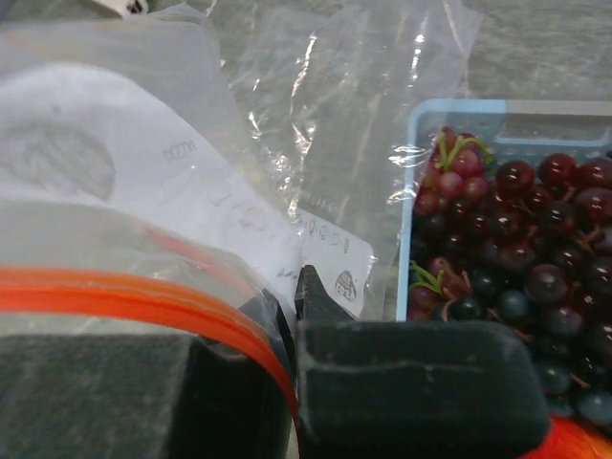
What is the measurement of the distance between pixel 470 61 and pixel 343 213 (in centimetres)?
20.2

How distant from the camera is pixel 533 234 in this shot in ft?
0.699

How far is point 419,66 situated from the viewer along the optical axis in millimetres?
376

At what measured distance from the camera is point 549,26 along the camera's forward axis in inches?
14.60

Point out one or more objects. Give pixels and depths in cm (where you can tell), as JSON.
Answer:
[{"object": "white printed label", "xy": [336, 258], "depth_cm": 32.1}, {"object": "zipper", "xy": [142, 295]}]

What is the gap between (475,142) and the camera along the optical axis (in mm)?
269

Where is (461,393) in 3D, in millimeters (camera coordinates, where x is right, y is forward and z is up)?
(12, 31, -14)

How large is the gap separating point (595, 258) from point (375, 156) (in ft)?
0.657

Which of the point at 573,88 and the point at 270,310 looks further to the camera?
the point at 573,88

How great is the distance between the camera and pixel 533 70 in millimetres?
357

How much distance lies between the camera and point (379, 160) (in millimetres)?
348

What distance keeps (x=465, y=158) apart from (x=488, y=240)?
64mm

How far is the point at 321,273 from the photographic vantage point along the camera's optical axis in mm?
318

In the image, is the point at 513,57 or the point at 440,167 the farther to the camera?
the point at 513,57

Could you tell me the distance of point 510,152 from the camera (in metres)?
0.293

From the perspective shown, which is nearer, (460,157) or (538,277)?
(538,277)

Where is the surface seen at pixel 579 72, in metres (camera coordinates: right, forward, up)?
(0.250, 0.350, 0.146)

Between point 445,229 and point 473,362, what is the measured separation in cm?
24.6
